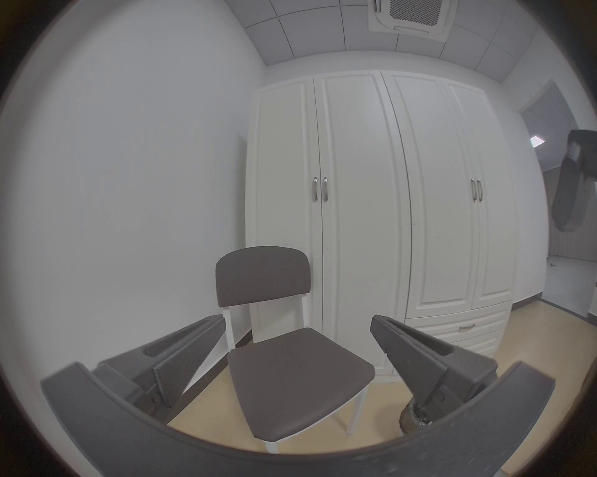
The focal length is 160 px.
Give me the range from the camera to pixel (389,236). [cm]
I'd say 64.1 cm.
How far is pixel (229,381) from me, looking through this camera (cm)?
Around 70.0 cm.
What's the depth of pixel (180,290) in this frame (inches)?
Pixel (180,290) sits about 24.0 in away.
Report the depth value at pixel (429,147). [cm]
I'd estimate 56.7 cm.
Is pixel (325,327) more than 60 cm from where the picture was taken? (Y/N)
Y.
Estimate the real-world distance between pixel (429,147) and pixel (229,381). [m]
About 1.634 m apart.
